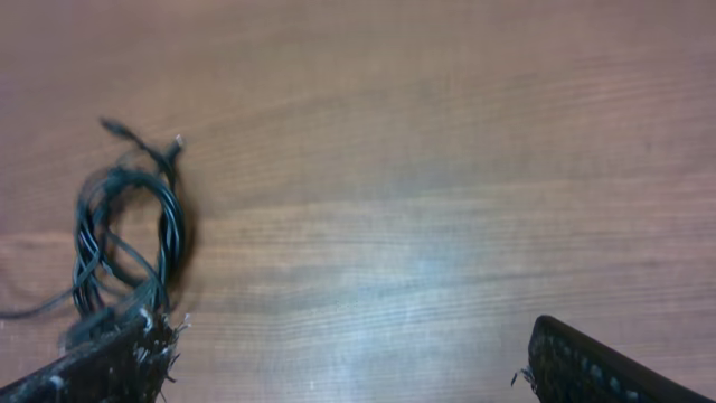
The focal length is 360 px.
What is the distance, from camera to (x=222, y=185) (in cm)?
34.5

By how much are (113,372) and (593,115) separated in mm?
371

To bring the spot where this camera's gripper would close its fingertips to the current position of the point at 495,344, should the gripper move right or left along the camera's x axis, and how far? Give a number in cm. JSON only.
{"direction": "right", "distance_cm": 9.9}

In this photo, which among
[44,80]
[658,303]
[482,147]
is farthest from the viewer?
[44,80]

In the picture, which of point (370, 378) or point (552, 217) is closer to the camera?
point (370, 378)

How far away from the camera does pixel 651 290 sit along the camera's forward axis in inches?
9.96

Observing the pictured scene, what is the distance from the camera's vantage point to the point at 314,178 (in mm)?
332

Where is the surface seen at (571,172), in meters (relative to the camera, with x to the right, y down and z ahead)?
(0.178, -0.022, 0.297)

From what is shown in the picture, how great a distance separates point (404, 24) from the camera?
1.298 feet

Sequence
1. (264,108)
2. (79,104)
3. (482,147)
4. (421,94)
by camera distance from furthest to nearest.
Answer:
(79,104), (264,108), (421,94), (482,147)

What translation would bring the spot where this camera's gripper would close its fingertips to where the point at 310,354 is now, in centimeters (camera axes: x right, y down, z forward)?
(-3.3, 8.0, 17.5)

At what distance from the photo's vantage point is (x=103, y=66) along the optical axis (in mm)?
444

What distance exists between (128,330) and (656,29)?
1.541 feet

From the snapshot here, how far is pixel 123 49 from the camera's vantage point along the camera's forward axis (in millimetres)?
451

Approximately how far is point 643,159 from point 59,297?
20.24 inches

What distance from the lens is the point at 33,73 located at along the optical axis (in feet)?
1.508

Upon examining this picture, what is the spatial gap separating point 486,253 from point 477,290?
3.0 centimetres

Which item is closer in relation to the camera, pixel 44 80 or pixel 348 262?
pixel 348 262

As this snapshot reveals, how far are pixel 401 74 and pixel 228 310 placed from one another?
0.896 ft

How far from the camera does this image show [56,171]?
1.257 feet

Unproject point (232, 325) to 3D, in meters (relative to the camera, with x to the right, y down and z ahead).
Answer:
(-0.098, 0.100, 0.288)

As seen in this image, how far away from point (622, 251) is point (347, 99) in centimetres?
26.7

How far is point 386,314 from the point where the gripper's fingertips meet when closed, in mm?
188

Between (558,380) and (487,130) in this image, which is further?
(487,130)

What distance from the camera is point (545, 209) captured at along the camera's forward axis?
0.288 m

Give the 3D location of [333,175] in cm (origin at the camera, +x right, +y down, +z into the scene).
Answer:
(-1.9, -2.2, 33.0)

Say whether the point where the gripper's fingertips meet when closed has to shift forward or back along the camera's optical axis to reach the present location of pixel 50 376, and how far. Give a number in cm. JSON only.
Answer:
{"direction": "back", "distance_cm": 3.5}
